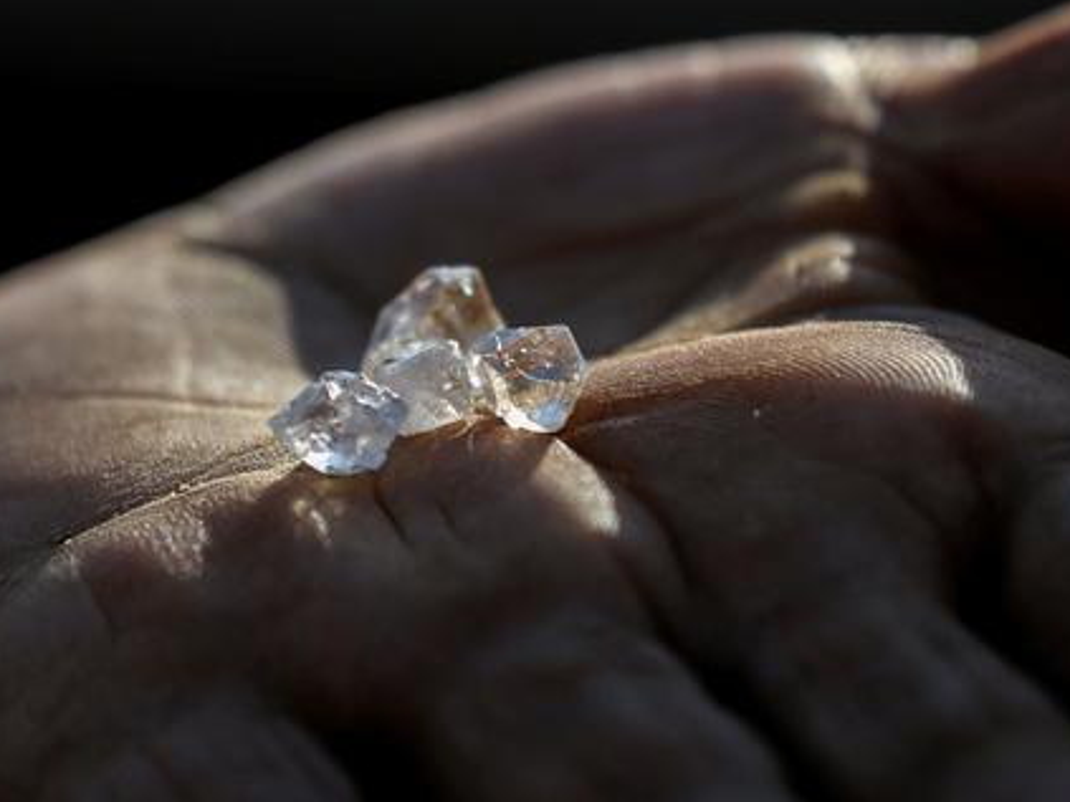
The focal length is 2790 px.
**Question:** Could you estimate how far the diamond cluster is from the camera? Give it in centimetres. Return JSON.
**Answer:** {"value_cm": 19.1}

**Question:** Could you estimate how far the point at 31,492 is from the camera? Give it in centimetres. Return JSON.
**Answer:** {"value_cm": 19.4}

**Question:** Could you estimate how far the clear crystal seen at 433,314 is from the camera? Give it in centimetres. Return JSON.
**Answer:** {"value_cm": 20.6}

**Question:** Could you estimate how far the point at 274,314 is from the camera? Give it in centimetres. Return JSON.
**Answer:** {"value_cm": 22.4}

**Question:** Could you estimate how far the point at 428,249 is from the camera? Give it in centimetres. Return JSON.
**Answer:** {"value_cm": 23.1}

**Question:** Could you estimate how far the point at 570,522 is from the camera? Give it in centimetres. Return JSON.
**Answer:** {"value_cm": 17.4}

**Question:** Between the diamond cluster seen at 433,378 and the point at 428,249, how far is it? Give it in centimetres. Return JSON.
**Answer:** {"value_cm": 4.2}

**Question:** Please determine how far apart the clear crystal seen at 433,314 and the point at 570,522 are. Give it in centimetres. Return JSON.
**Answer:** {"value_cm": 3.6}

